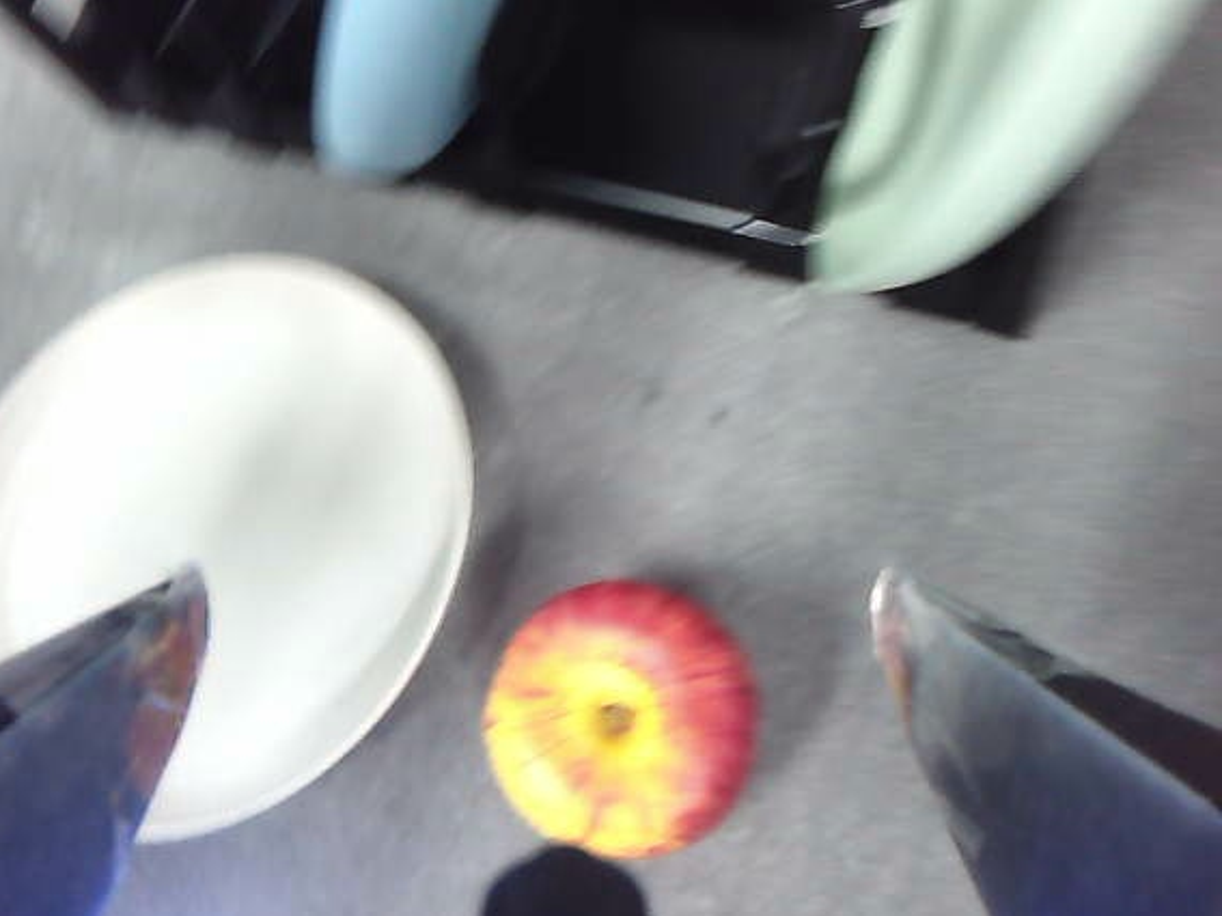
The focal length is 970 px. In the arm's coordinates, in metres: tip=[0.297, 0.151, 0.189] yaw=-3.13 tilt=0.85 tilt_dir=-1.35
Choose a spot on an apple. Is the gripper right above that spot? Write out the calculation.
Apple: pixel (621, 718)
Going straight down, the gripper lands at: (650, 723)
Gap right in the picture ≈ -0.007 m
Gap up in the picture ≈ 0.001 m
Picture right, in the arm's axes = (cos(yaw), sin(yaw)) = (cos(-3.13), sin(-3.13)) = (-1.000, -0.012)
Picture up, in the arm's axes = (-sin(yaw), cos(yaw)) = (0.012, -1.000)
Move = gap right × picture right + gap up × picture up = -0.007 × (-1.000, -0.012) + 0.001 × (0.012, -1.000) = (0.007, -0.001) m
New position = tip + move = (0.297, 0.151) + (0.007, -0.001) = (0.304, 0.150) m
Distance to move = √(0.007² + (-0.001)²) = 0.007 m
Lined up (within 0.02 m)? 0.007 < 0.02, so yes
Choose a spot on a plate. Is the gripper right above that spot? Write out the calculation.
Plate: pixel (207, 518)
Going straight down, the gripper lands at: (650, 723)
Gap right in the picture ≈ -0.164 m
Gap up in the picture ≈ 0.082 m
Picture right, in the arm's axes = (cos(yaw), sin(yaw)) = (cos(-3.13), sin(-3.13)) = (-1.000, -0.012)
Picture up, in the arm's axes = (-sin(yaw), cos(yaw)) = (0.012, -1.000)
Move = gap right × picture right + gap up × picture up = -0.164 × (-1.000, -0.012) + 0.082 × (0.012, -1.000) = (0.165, -0.080) m
New position = tip + move = (0.297, 0.151) + (0.165, -0.080) = (0.462, 0.071) m
Distance to move = √(0.165² + (-0.080)²) = 0.183 m
Lined up (within 0.02 m)? 0.183 ≥ 0.02, so no
